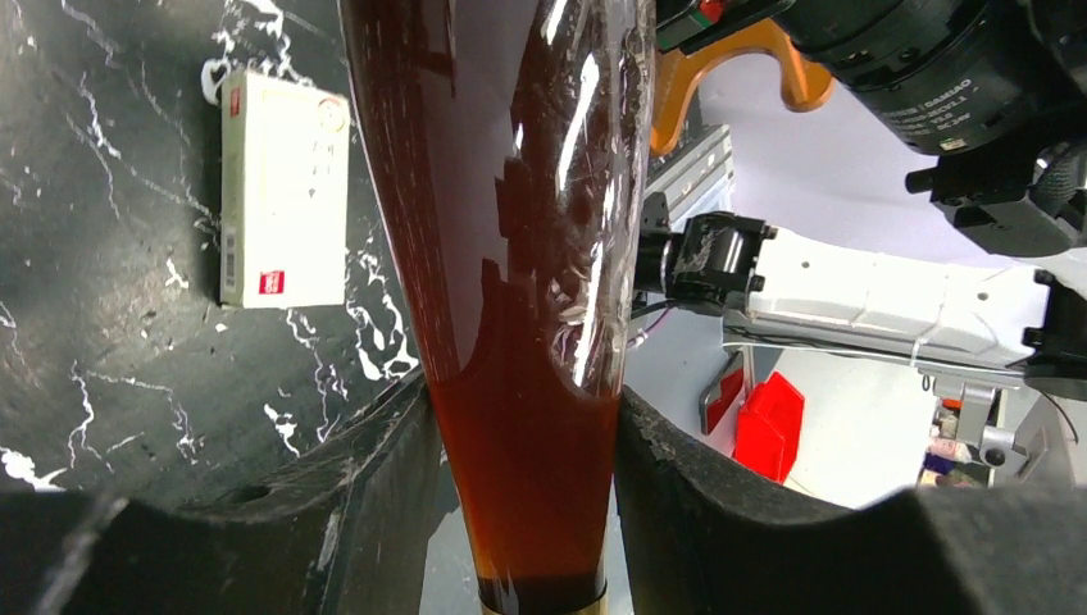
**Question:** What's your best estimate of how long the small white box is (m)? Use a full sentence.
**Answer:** The longest visible dimension of the small white box is 0.109 meters.

